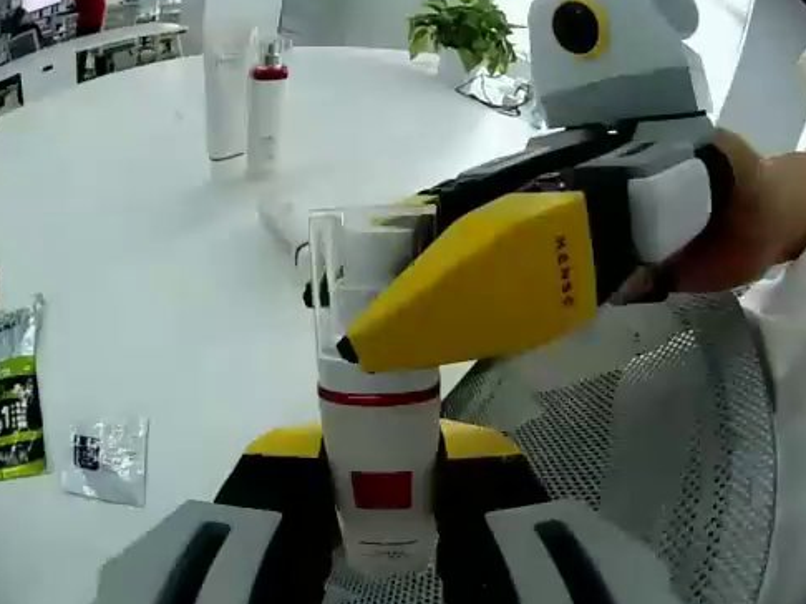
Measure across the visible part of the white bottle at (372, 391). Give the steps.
Real span: about 2.8 cm
Endpoints: (318, 393), (438, 390)
Span in pixels = sqrt((438 - 318)^2 + (393 - 390)^2) = 120 px
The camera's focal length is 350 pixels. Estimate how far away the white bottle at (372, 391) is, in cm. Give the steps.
Distance from the camera = focal length * real span / span in pixels = 350 * 2.8 / 120 = 8.2 cm
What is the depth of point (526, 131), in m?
0.823
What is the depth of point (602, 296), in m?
0.064
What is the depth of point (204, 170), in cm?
38.3
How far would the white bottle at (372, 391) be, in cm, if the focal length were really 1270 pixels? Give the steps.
Distance from the camera = focal length * real span / span in pixels = 1270 * 2.8 / 120 = 29.6 cm
